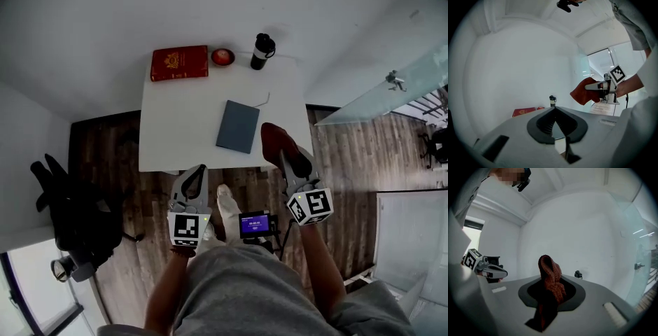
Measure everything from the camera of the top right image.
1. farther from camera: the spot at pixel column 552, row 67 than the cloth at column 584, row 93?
Yes
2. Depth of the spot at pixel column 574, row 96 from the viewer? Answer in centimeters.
24.1 centimeters
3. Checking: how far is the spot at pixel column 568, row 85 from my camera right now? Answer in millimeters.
1022 millimeters
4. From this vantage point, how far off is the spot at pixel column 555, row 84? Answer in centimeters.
86.1 centimeters
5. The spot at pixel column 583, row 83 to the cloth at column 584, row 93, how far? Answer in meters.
0.050 meters
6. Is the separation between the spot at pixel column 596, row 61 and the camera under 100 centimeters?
No
